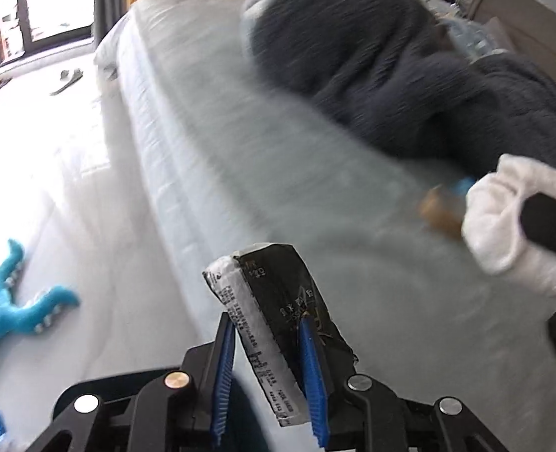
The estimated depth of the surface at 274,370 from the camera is 10.8 centimeters.
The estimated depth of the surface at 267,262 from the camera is 12.3 centimeters.
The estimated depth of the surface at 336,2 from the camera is 23.2 centimeters.
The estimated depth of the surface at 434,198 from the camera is 22.0 centimeters.
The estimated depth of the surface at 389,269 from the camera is 19.2 centimeters.
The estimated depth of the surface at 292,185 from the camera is 23.4 centimeters.
